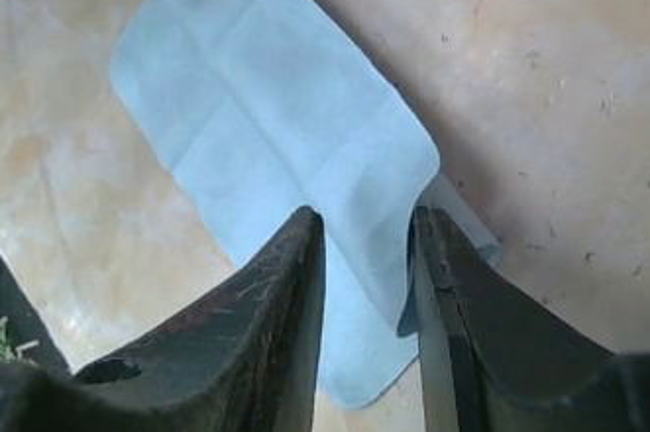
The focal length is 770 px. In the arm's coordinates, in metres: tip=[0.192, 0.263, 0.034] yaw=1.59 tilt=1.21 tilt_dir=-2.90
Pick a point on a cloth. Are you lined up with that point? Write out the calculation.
Cloth: at (268, 116)
Spot straight below the gripper: (410, 231)
Gap right in the picture ≈ -0.041 m
Gap up in the picture ≈ 0.032 m
Picture right, in the arm's axes = (cos(yaw), sin(yaw)) = (cos(1.59), sin(1.59)) = (-0.019, 1.000)
Picture up, in the arm's axes = (-sin(yaw), cos(yaw)) = (-1.000, -0.019)
Move = gap right · picture right + gap up · picture up = -0.041 · (-0.019, 1.000) + 0.032 · (-1.000, -0.019) = (-0.031, -0.042) m
Goal = tip + move = (0.192, 0.263) + (-0.031, -0.042) = (0.161, 0.221) m
Length of the move = √((-0.031)² + (-0.042)²) = 0.052 m
Lined up (within 0.02 m)? 0.052 ≥ 0.02, so no
